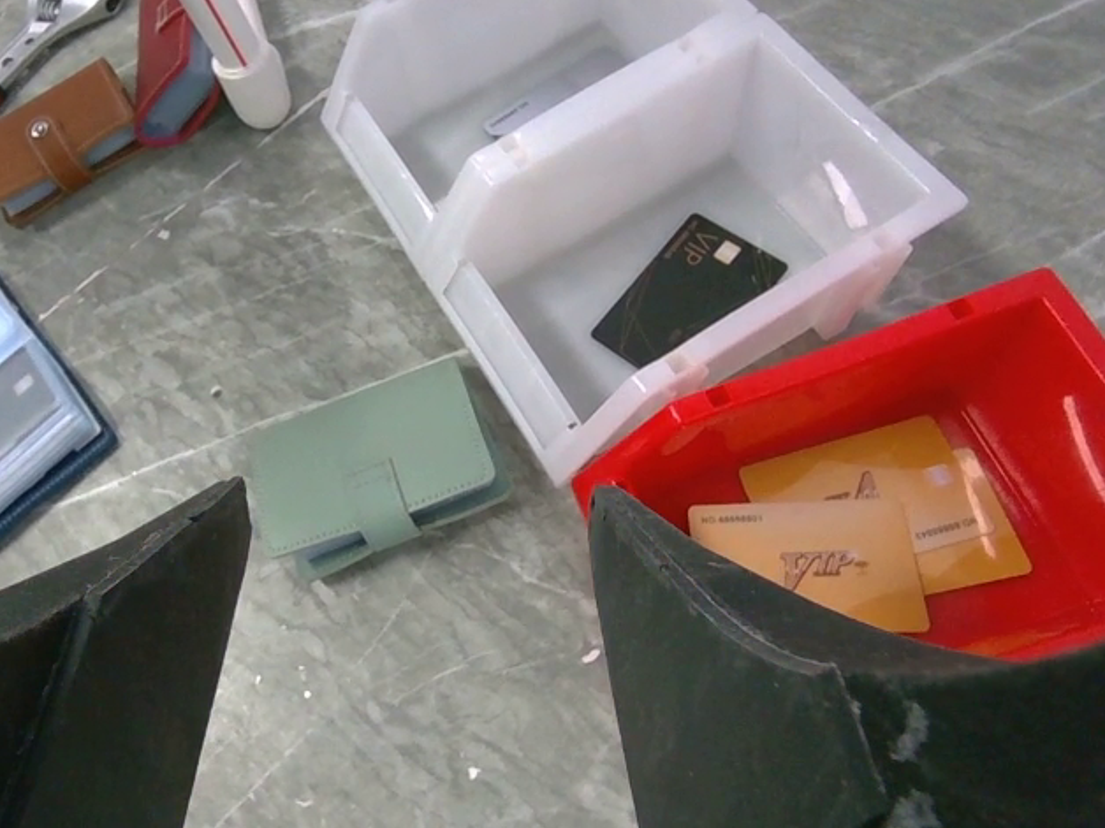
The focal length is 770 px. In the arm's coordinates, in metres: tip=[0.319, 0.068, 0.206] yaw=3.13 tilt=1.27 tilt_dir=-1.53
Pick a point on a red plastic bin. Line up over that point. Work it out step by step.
Red plastic bin: pixel (1002, 363)
Where the gripper would land: (516, 624)
Gap right in the picture ≈ 0.195 m
Gap up in the picture ≈ 0.087 m
Picture right, in the arm's axes = (cos(yaw), sin(yaw)) = (cos(3.13), sin(3.13)) = (-1.000, 0.012)
Picture up, in the arm's axes = (-sin(yaw), cos(yaw)) = (-0.012, -1.000)
Move = gap right × picture right + gap up × picture up = 0.195 × (-1.000, 0.012) + 0.087 × (-0.012, -1.000) = (-0.196, -0.085) m
New position = tip + move = (0.319, 0.068) + (-0.196, -0.085) = (0.123, -0.017) m
Distance to move = √((-0.196)² + (-0.085)²) = 0.214 m
Already lined up (within 0.02 m)? 0.214 ≥ 0.02, so no
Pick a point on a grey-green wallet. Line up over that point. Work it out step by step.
Grey-green wallet: pixel (375, 468)
Where the gripper would land: (516, 624)
Gap right in the picture ≈ -0.055 m
Gap up in the picture ≈ 0.063 m
Picture right, in the arm's axes = (cos(yaw), sin(yaw)) = (cos(3.13), sin(3.13)) = (-1.000, 0.012)
Picture up, in the arm's axes = (-sin(yaw), cos(yaw)) = (-0.012, -1.000)
Move = gap right × picture right + gap up × picture up = -0.055 × (-1.000, 0.012) + 0.063 × (-0.012, -1.000) = (0.054, -0.064) m
New position = tip + move = (0.319, 0.068) + (0.054, -0.064) = (0.373, 0.004) m
Distance to move = √(0.054² + (-0.064)²) = 0.084 m
Already lined up (within 0.02 m)? 0.084 ≥ 0.02, so no
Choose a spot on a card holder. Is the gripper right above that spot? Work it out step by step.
Card holder: pixel (58, 139)
Where the gripper would land: (516, 624)
Gap right in the picture ≈ -0.257 m
Gap up in the picture ≈ 0.279 m
Picture right, in the arm's axes = (cos(yaw), sin(yaw)) = (cos(3.13), sin(3.13)) = (-1.000, 0.012)
Picture up, in the arm's axes = (-sin(yaw), cos(yaw)) = (-0.012, -1.000)
Move = gap right × picture right + gap up × picture up = -0.257 × (-1.000, 0.012) + 0.279 × (-0.012, -1.000) = (0.254, -0.282) m
New position = tip + move = (0.319, 0.068) + (0.254, -0.282) = (0.573, -0.214) m
Distance to move = √(0.254² + (-0.282)²) = 0.380 m
Lined up (within 0.02 m)? 0.380 ≥ 0.02, so no
